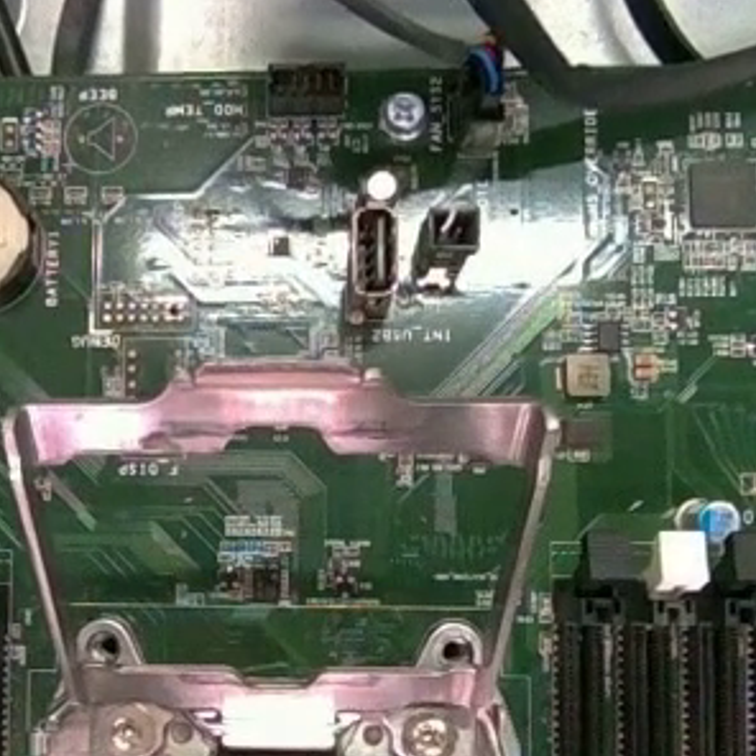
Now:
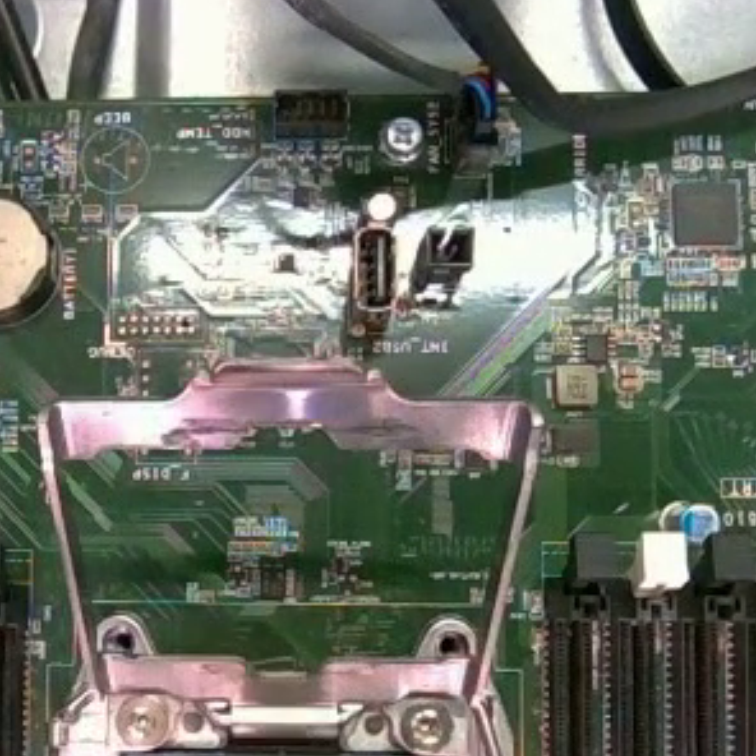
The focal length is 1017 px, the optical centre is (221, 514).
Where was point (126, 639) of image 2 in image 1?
[111, 644]
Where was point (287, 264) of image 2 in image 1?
[281, 248]
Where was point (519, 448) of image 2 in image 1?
[531, 453]
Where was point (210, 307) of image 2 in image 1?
[201, 293]
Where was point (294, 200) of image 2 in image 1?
[289, 180]
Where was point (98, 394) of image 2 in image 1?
[76, 391]
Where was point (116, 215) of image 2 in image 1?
[101, 197]
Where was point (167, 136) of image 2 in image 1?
[155, 114]
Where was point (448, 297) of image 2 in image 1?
[451, 282]
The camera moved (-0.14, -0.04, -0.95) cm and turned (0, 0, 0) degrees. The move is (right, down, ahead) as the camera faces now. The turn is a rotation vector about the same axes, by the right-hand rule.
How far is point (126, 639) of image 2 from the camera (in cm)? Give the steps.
Same point in image 1: (111, 644)
Lens distortion: small
Without the rotation = (111, 644) rotated by (0, 0, 0) degrees = (111, 644)
Disparity in x = 111 − 126 = -15 px
Pixels from centre = 111 − 221 = -110 px
Depth = (focal length × move right − pixels from centre × move ahead) ÷ disparity = (1017 × (-0.14) − (-110) × (-0.95)) ÷ (-15) = (-142.38 − 104.5) ÷ (-15) = -246.88 ÷ (-15) = 16.5 cm
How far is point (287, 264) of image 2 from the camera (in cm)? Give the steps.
Same point in image 1: (281, 248)
Lens distortion: small
Without the rotation = (281, 248) rotated by (0, 0, 0) degrees = (281, 248)
Disparity in y = 248 − 264 = -16 px
Pixels from centre = 248 − 514 = -266 px
Depth = (focal length × move down − pixels from centre × move ahead) ÷ disparity = (1017 × (-0.04) − (-266) × (-0.95)) ÷ (-16) = (-40.68 − 252.7) ÷ (-16) = -293.38 ÷ (-16) = 18.3 cm
